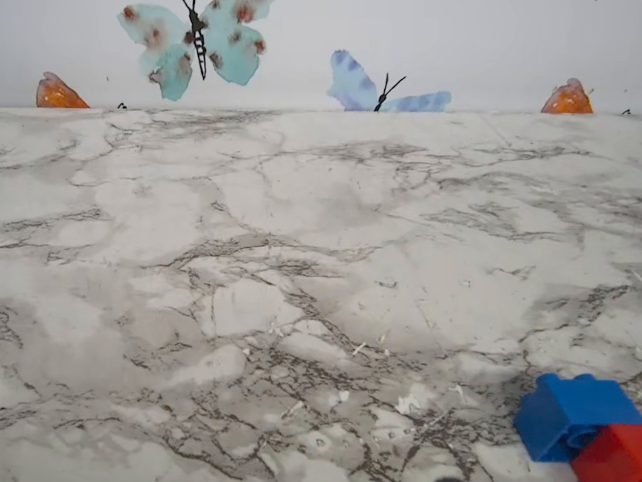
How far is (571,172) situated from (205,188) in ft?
0.978

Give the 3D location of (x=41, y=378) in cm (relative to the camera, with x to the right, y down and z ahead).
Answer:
(-13.8, 6.5, 20.0)

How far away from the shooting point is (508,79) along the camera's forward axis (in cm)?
53.0

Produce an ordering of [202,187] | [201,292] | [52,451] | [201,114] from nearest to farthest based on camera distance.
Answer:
[52,451]
[201,292]
[202,187]
[201,114]

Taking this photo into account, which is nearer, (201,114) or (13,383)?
(13,383)

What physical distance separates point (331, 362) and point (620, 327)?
167 mm

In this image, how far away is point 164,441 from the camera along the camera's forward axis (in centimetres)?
19.4

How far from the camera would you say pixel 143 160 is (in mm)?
357

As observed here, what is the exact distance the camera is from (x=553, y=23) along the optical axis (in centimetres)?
50.6

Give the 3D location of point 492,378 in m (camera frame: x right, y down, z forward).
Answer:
(0.080, 0.064, 0.259)

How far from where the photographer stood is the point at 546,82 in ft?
1.783

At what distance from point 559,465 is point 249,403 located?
0.136 m

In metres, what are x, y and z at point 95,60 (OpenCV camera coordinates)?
(-0.221, -0.168, 0.409)

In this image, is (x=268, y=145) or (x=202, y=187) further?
(x=268, y=145)

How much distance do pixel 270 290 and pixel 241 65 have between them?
26.6 centimetres

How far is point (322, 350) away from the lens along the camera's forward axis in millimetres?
250

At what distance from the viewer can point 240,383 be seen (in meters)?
0.224

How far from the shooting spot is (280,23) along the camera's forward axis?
43.6 cm

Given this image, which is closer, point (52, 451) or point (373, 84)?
point (52, 451)

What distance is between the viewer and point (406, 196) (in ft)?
1.217

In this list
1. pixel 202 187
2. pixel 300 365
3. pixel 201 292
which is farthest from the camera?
pixel 202 187

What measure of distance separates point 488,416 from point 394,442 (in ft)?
0.162

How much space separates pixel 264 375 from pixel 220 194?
0.150 meters
